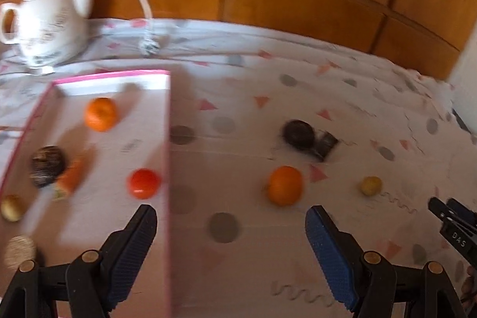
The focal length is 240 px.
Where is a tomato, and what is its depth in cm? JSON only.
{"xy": [144, 182], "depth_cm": 19.9}
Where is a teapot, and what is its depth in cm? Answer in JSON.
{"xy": [47, 27], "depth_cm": 28.6}
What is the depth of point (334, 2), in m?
0.425
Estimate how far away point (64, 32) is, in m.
0.317
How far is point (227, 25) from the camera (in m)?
0.458
